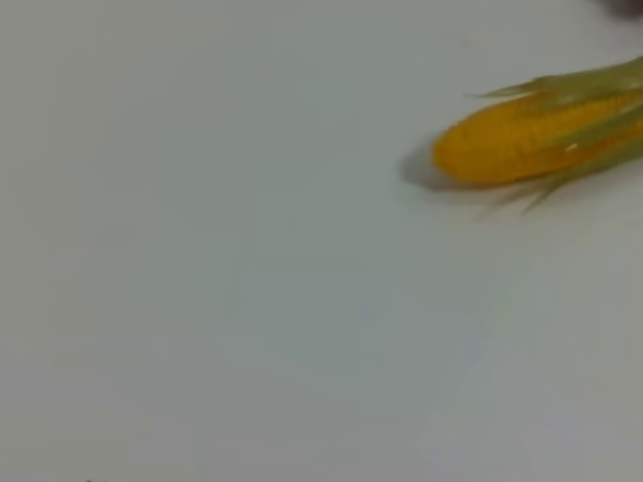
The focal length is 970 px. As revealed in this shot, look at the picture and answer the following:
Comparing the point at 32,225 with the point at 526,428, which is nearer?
the point at 526,428

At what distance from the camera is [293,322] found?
1.299ft

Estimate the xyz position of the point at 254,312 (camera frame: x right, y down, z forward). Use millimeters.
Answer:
(-27, 29, 400)

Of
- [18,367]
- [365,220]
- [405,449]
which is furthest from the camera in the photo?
[365,220]

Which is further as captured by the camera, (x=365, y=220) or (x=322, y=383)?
(x=365, y=220)

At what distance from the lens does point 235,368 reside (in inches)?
15.11

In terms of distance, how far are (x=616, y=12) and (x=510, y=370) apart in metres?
0.233

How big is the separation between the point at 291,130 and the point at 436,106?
2.82 inches

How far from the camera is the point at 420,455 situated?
356 mm

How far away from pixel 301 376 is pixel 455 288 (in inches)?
2.95

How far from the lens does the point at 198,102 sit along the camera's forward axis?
1.581 feet

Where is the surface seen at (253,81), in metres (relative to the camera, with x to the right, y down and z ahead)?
(-0.034, -0.080, 0.489)

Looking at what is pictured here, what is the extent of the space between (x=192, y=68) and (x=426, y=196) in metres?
0.146

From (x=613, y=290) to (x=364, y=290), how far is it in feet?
0.337

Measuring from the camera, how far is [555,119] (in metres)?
0.408

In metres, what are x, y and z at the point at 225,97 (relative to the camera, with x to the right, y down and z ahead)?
(-0.047, -0.071, 0.483)

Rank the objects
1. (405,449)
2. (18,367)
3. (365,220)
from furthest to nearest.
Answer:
(365,220) → (18,367) → (405,449)

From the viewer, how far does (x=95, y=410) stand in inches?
14.79

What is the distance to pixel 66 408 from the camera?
37.7 centimetres

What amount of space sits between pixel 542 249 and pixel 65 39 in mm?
273

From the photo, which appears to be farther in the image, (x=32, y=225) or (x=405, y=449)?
(x=32, y=225)

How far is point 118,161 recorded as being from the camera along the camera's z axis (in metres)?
0.458

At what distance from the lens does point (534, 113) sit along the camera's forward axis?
41.1 centimetres
